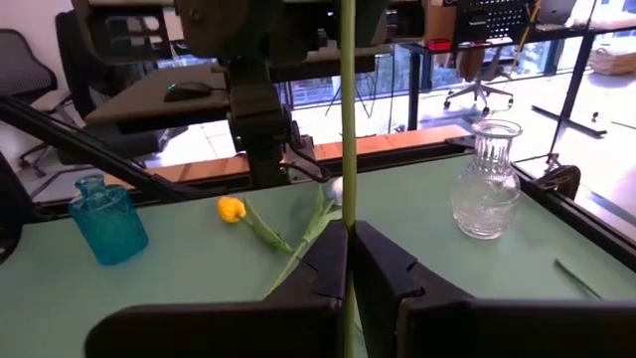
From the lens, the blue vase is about thirty-seven centimetres away.
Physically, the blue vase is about eleven centimetres in length.
